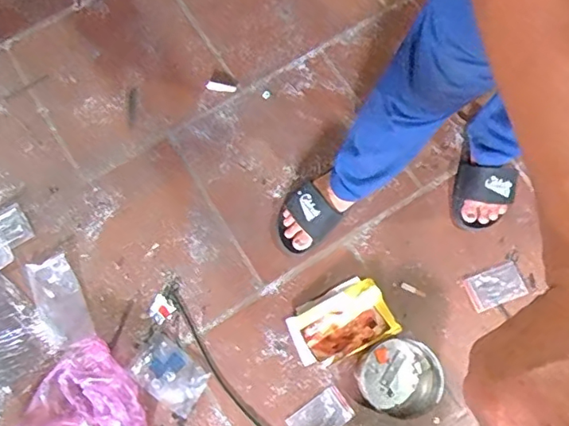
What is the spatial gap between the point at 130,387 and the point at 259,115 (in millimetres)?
623

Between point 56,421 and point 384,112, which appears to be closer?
point 384,112

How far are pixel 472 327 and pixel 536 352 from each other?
922mm

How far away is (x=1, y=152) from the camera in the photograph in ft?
3.704

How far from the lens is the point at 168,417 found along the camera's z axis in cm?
102.4

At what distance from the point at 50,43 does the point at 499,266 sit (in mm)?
1100

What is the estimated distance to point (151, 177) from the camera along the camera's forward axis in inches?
44.76

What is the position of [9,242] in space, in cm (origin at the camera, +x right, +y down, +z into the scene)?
(-55.7, 6.1, 106.6)

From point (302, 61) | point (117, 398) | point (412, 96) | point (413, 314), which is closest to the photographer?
point (412, 96)

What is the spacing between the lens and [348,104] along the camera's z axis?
47.58 inches

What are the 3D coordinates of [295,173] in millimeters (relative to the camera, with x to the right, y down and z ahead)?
(24, -85, 1166)

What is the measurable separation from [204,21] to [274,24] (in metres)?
0.162

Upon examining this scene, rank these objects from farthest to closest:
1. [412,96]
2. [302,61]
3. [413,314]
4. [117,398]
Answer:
[302,61]
[413,314]
[117,398]
[412,96]

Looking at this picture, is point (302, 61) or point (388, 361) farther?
point (302, 61)

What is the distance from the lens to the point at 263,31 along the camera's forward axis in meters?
1.250

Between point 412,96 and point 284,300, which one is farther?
point 284,300

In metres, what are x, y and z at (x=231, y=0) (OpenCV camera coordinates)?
(-0.125, -0.500, 1.261)

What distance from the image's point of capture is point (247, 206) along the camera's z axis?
1.136m

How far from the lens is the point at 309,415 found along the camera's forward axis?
3.431ft

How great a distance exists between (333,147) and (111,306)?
1.886 feet

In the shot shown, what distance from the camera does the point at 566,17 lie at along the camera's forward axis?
27.1cm

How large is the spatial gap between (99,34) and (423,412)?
1074mm

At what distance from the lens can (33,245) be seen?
1.076 metres
